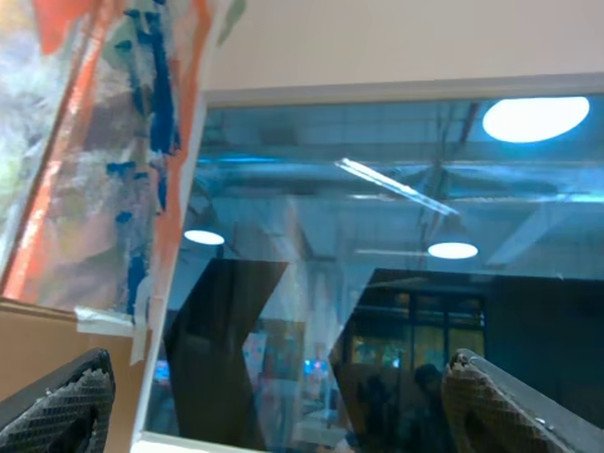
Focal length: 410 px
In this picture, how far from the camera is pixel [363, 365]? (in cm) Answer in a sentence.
The camera's distance to pixel [363, 365] comes out to 89.9cm.
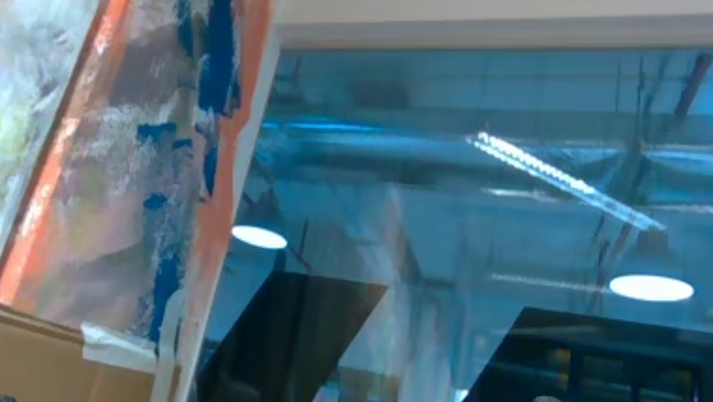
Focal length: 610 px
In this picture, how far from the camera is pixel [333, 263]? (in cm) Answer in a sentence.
The camera's distance to pixel [333, 263] comes out to 103.6cm.
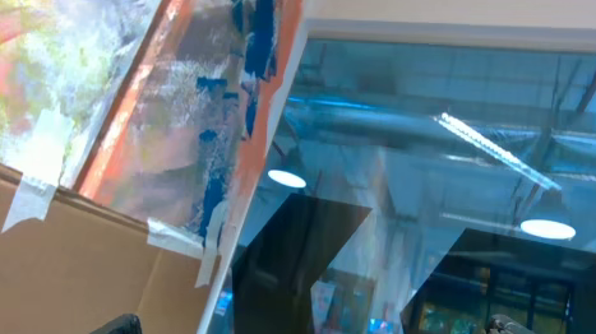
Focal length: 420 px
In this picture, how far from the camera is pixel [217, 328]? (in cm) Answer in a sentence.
The camera's distance to pixel [217, 328] comes out to 93.4cm.
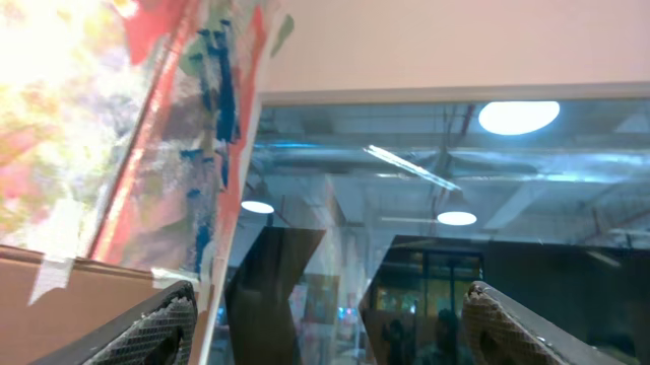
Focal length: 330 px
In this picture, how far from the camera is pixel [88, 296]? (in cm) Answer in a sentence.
The camera's distance to pixel [88, 296] comes out to 56.3cm.
